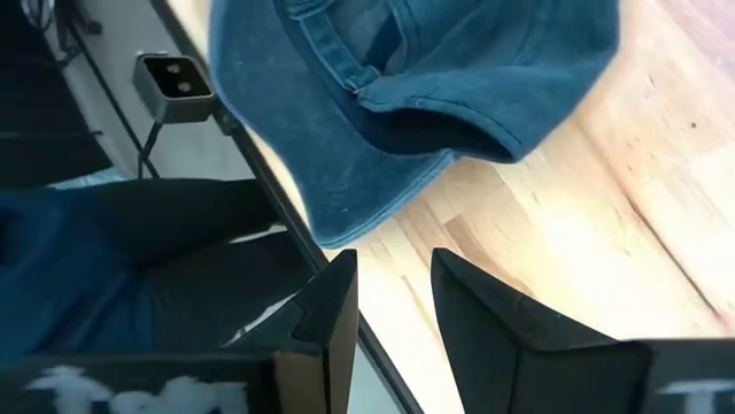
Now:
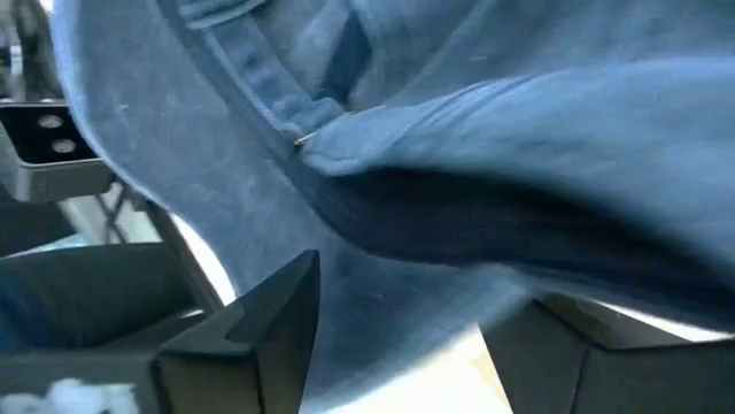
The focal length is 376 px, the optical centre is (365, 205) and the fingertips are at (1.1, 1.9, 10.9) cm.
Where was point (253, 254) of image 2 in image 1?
[315, 163]
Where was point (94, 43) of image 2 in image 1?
[231, 24]
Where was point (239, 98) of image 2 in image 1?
[316, 63]
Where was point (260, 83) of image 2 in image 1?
[328, 53]
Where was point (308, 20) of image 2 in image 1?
[361, 13]
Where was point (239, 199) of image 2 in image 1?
[308, 126]
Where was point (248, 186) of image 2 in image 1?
[314, 118]
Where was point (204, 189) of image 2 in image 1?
[283, 119]
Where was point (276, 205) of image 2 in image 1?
[332, 130]
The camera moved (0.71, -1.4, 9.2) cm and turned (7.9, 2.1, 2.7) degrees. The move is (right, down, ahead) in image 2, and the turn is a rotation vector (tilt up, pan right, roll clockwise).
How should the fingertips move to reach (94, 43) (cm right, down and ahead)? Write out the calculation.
In image 1: (231, 24)
Lens distortion: small
Corrected for the turn = (231, 24) rotated by (-7.9, -2.1, -2.7) degrees = (216, 89)
Disparity in x = 216 - 94 = 122 px
Pixels from centre = 216 - 365 = -149 px
Depth = (focal length × move right - pixels from centre × move ahead) / disparity = (376 × 0.71 - (-149) × 9.2) / 122 = (266.96 - (-1370.8)) / 122 = 1637.76 / 122 = 13.4 cm
Right of the camera ≈ -9.8 cm
Down from the camera ≈ -5.9 cm
From the fingertips = (right, down, depth) - fingertips = (-9.8, -5.9, 13.4) - (1.1, 1.9, 10.9) = (-10.9, -7.8, 2.5) cm
Is that point where the fingertips would close? no
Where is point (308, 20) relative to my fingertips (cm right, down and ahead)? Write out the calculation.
In image 1: (361, 13)
Lens distortion: small
Corrected for the turn = (361, 13) rotated by (-7.9, -2.1, -2.7) degrees = (340, 75)
Disparity in y = 75 - 20 = 55 px
Pixels from centre = 75 - 205 = -130 px
Depth = (focal length × move down - pixels from centre × move ahead) / disparity = (376 × (-1.4) - (-130) × 9.2) / 55 = (-526.4 - (-1196)) / 55 = 669.6 / 55 = 12.2 cm
Right of the camera = (x - centre x) × depth / focal length = (308 - 365) × 12.2 / 376 = -1.8 cm
Down from the camera = (y - centre y) × depth / focal length = (20 - 205) × 12.2 / 376 = -6.0 cm
From the fingertips = (right, down, depth) - fingertips = (-1.8, -6.0, 12.2) - (1.1, 1.9, 10.9) = (-2.9, -7.9, 1.3) cm
Is that point where the fingertips would close? no
